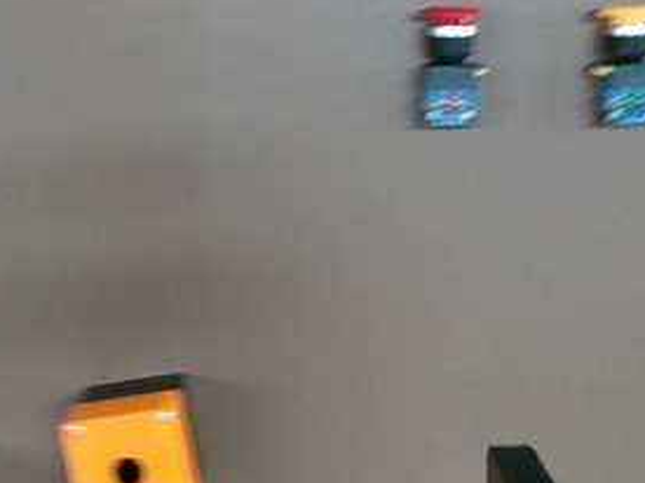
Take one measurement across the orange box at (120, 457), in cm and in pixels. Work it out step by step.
Physical size ≈ 8.2 cm
Endpoints: (67, 466), (194, 445)
Apparent size = √((194 - 67)² + (466 - 445)²) = 129 px
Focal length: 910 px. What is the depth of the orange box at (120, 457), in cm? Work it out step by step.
Depth = focal length · physical size / apparent size = 910 · 8.2 / 129 = 57.8 cm
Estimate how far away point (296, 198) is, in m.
0.620
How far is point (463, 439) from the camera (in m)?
0.637
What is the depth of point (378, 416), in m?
0.637
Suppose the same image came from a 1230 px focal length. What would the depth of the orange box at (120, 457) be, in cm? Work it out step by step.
Depth = focal length · physical size / apparent size = 1230 · 8.2 / 129 = 78.2 cm
